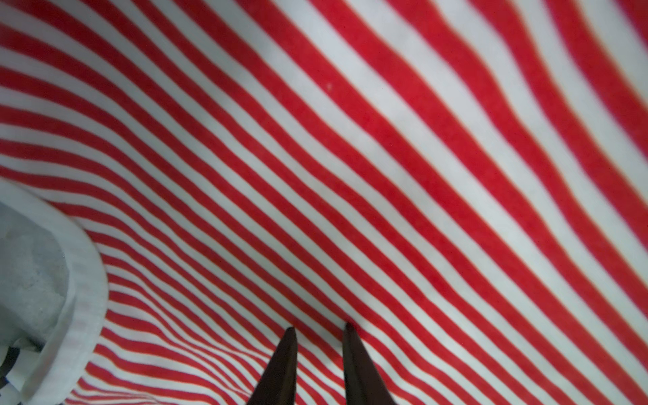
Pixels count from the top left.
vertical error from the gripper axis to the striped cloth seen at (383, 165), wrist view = up 0.07 m
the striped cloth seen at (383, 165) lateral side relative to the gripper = right
